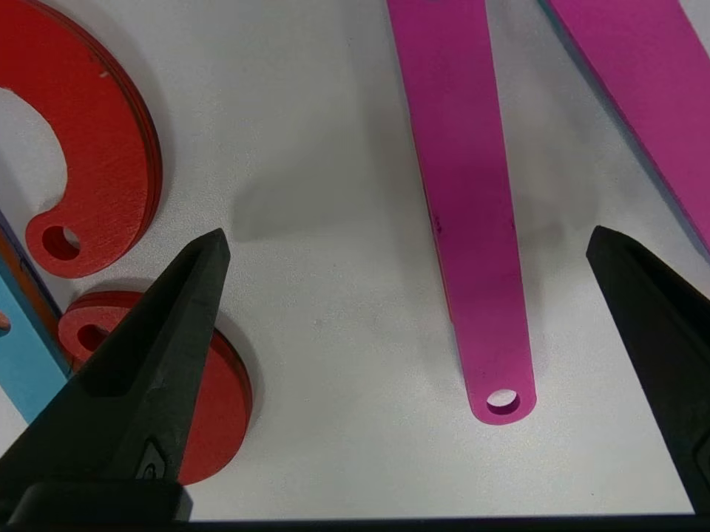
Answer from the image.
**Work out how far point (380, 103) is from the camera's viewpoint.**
11.5 centimeters

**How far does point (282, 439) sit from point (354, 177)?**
9.3 centimeters

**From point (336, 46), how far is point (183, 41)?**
3.5 centimeters

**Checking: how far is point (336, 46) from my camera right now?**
11.0 centimeters

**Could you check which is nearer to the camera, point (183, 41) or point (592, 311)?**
point (183, 41)

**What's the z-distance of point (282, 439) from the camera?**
16.1 centimeters

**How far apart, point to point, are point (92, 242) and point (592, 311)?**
13.9 centimeters

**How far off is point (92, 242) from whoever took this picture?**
12.6 centimeters

